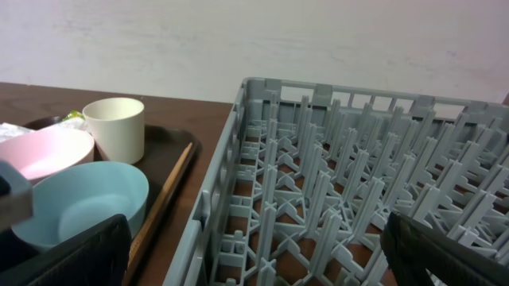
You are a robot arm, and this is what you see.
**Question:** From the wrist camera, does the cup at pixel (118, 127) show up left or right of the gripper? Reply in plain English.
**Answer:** To reach the cup at pixel (118, 127), the hand has to go left.

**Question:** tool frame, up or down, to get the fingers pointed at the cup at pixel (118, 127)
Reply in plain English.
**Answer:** To aim directly at the cup at pixel (118, 127), the end effector must shift, in its own frame, down.

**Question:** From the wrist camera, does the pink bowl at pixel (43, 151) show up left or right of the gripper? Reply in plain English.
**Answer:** To reach the pink bowl at pixel (43, 151), the hand has to go left.

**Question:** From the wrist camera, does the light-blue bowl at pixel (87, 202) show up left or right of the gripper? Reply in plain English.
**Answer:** To reach the light-blue bowl at pixel (87, 202), the hand has to go left.

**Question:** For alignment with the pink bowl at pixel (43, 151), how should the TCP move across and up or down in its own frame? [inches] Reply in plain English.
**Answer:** The alignment correction needed for the pink bowl at pixel (43, 151) in the end effector's frame is 11.7 inches to the left and 3.6 inches down.

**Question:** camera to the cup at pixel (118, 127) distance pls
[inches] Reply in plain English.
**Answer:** The scene depth at the cup at pixel (118, 127) is 13.0 inches.

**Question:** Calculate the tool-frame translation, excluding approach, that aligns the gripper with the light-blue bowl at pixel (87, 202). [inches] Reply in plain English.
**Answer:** To line the gripper up with the light-blue bowl at pixel (87, 202) in its own frame, it should move 7.8 inches to the left and 4.8 inches down.

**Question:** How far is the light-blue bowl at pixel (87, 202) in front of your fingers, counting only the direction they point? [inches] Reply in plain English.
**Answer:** Along the tool axis, the light-blue bowl at pixel (87, 202) sits beyond the tool tip by 6.9 inches.

